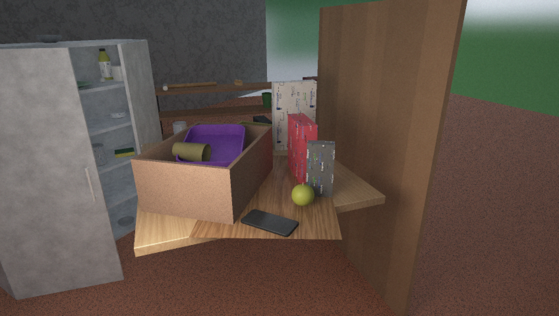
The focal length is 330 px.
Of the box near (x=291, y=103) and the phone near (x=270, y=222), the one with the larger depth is the box.
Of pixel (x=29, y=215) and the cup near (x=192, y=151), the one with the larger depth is pixel (x=29, y=215).
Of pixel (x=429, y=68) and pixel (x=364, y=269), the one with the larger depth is pixel (x=364, y=269).
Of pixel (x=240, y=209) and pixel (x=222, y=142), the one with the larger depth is pixel (x=222, y=142).
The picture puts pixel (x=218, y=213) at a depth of 90.6 centimetres.
